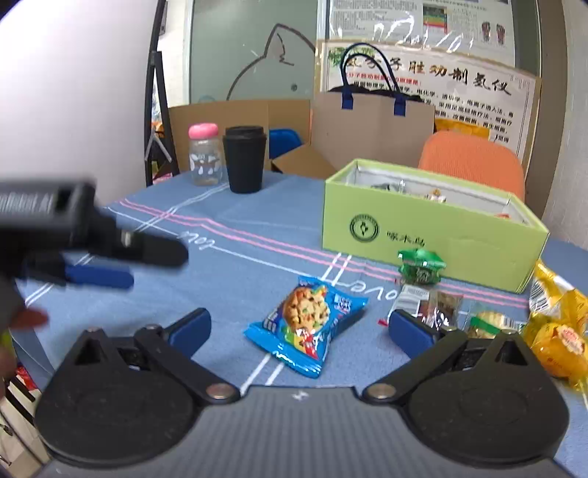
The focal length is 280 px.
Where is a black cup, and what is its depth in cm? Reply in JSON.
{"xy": [243, 143], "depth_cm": 46.7}
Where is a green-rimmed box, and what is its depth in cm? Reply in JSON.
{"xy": [484, 248], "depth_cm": 26.5}
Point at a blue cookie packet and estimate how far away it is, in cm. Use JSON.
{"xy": [298, 331], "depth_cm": 20.4}
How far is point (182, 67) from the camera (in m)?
1.32
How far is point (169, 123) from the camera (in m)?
0.67
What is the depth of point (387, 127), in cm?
82.3
